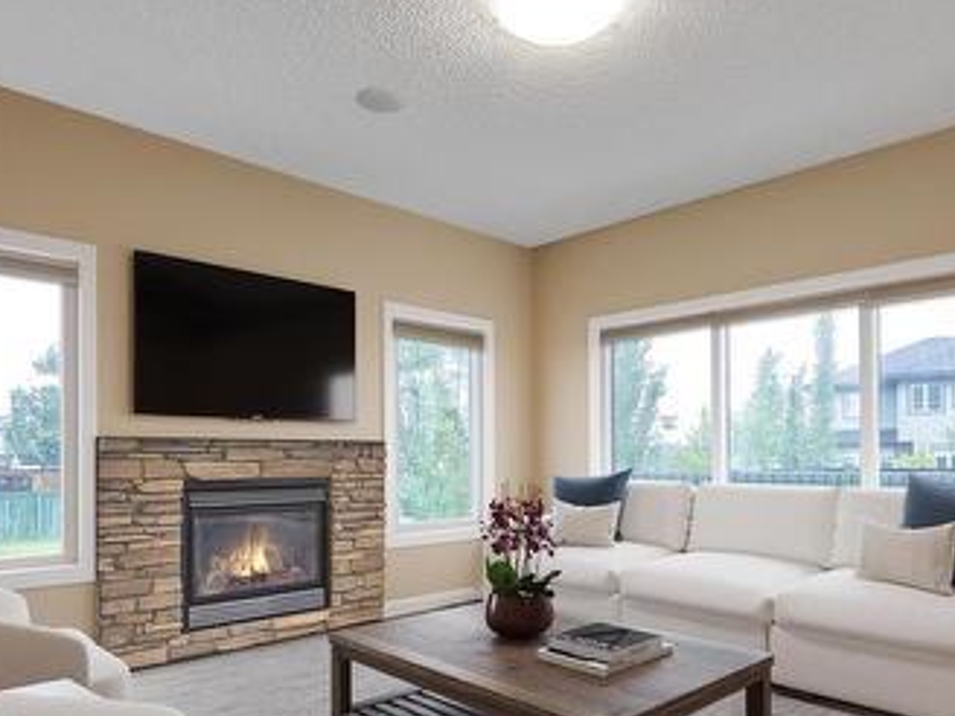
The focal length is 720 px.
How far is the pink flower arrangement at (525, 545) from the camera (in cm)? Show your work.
Opposite edges: (520, 496), (520, 594)
Actual size ≈ 35.9 cm
Apparent size = 594 - 496 = 98 px
Distance from the camera = focal length · actual size / apparent size = 720 · 35.9 / 98 = 263.8 cm
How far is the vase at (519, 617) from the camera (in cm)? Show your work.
Opposite edges: (484, 616), (554, 616)
Actual size ≈ 25.4 cm
Apparent size = 554 - 484 = 70 px
Distance from the camera = focal length · actual size / apparent size = 720 · 25.4 / 70 = 261.3 cm
